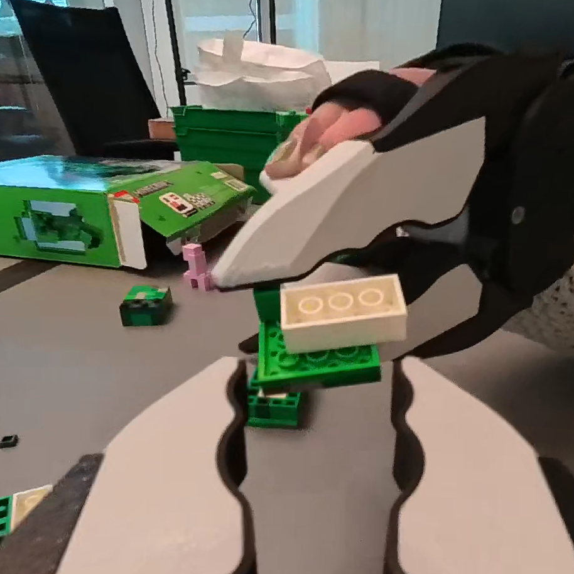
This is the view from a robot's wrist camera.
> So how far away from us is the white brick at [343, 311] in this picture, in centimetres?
Approx. 13.4 centimetres
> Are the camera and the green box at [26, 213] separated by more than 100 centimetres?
No
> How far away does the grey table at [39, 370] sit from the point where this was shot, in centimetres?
Approx. 35.8 centimetres
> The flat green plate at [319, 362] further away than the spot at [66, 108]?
No
